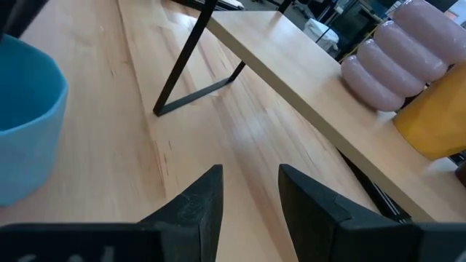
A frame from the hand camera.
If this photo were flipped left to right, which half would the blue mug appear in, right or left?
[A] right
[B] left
A
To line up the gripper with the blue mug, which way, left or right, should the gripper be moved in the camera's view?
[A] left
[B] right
A
